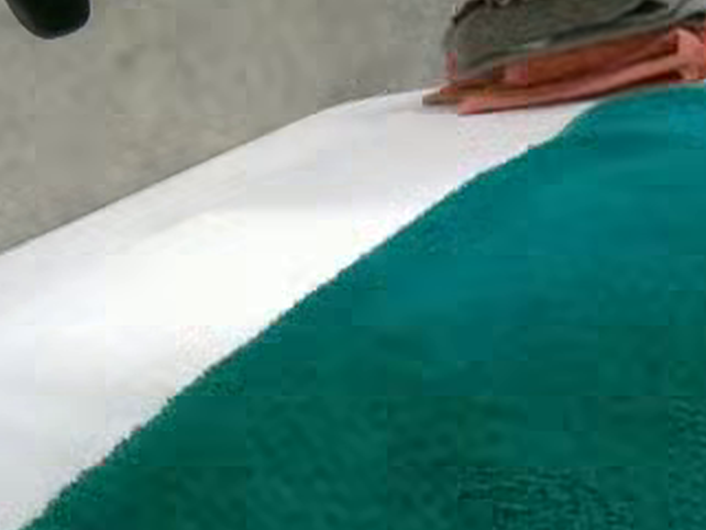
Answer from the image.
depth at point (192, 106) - 0.705 m
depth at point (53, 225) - 0.624 m
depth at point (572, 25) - 0.614 m
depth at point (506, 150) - 0.448 m
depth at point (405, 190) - 0.430 m
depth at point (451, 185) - 0.412 m
